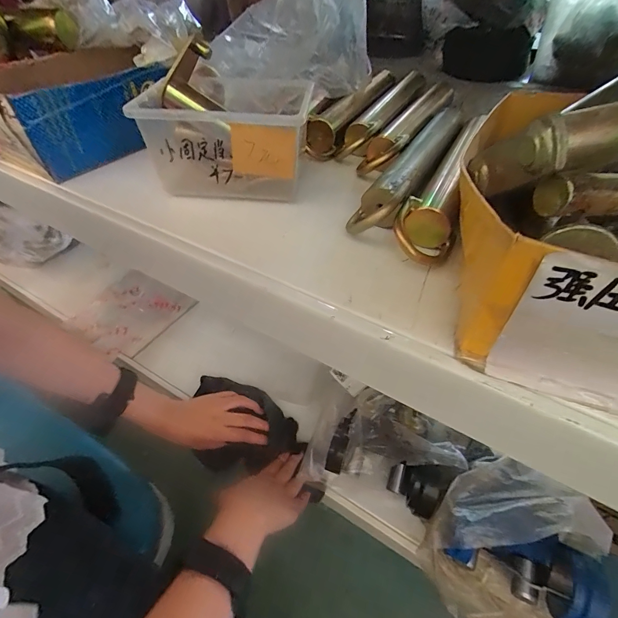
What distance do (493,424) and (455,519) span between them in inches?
8.94

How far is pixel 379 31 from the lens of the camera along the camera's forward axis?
54.0 cm

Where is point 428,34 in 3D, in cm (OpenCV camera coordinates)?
(16.1, -36.9, 46.9)

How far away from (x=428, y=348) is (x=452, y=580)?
1.116 feet

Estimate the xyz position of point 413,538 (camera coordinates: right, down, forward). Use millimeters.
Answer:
(128, 281, 428)

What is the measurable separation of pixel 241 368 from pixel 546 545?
0.501 metres

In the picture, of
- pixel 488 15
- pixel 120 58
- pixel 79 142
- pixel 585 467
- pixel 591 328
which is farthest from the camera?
pixel 488 15

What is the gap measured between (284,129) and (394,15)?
1.342 ft

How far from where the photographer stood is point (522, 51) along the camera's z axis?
1.590 ft

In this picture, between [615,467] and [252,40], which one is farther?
[252,40]

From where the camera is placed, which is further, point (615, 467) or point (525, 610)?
point (525, 610)

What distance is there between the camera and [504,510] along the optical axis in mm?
347

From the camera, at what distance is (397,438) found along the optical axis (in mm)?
436

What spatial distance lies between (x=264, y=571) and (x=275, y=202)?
29.97 inches

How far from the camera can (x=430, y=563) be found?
38.2 cm

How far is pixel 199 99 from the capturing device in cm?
27.7

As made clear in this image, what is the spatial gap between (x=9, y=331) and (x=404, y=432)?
0.429m

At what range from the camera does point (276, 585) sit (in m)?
0.704

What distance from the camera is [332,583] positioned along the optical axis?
2.331 feet

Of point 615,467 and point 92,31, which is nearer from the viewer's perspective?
point 615,467

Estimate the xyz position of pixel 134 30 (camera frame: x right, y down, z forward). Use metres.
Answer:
(-0.175, -0.279, 0.350)

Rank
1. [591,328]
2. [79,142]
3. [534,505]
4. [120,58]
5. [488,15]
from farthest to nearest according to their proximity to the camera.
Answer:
1. [488,15]
2. [120,58]
3. [534,505]
4. [79,142]
5. [591,328]

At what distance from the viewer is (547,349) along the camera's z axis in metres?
0.157
